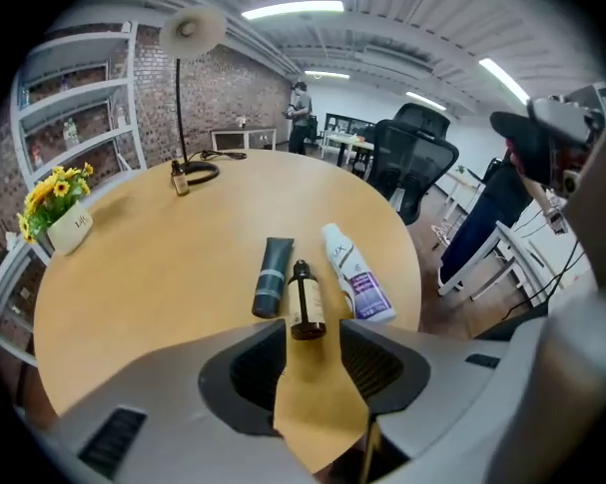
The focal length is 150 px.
| camera-nearest of the surface at (307, 271) and the surface at (212, 160) | surface at (307, 271) |
| point-to-point distance the surface at (307, 271)–the surface at (417, 237) (inches) | 83.0 |
| deeper object, the surface at (235, 288) vs the surface at (417, 237) | surface at (417, 237) |
| depth to the surface at (222, 130) (inches) | 84.8 |
| viewer distance to the surface at (227, 128) (inches) | 91.5 |
| depth reading for the surface at (393, 258) (inches) | 8.4 |
| 3D distance between the surface at (227, 128) and the surface at (235, 288) (inches) | 133.9 |
